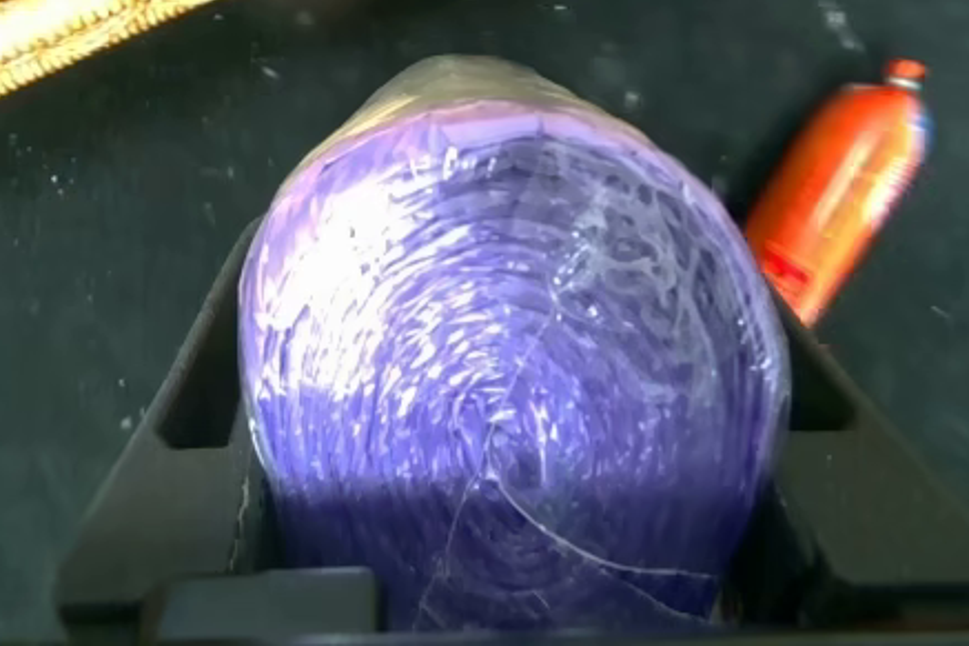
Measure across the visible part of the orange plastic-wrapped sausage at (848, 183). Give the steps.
True size: about 3.0 cm
Edge pixels: (793, 146), (889, 210)
Apparent size = sqrt((889 - 793)^2 + (210 - 146)^2) = 115 px
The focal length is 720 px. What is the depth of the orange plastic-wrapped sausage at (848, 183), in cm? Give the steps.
Distance from the camera = focal length * true size / apparent size = 720 * 3.0 / 115 = 18.8 cm
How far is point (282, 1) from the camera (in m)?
0.194
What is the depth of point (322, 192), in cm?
7.5
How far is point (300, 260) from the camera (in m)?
0.075
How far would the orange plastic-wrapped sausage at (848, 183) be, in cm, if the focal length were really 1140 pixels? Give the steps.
Distance from the camera = focal length * true size / apparent size = 1140 * 3.0 / 115 = 29.7 cm
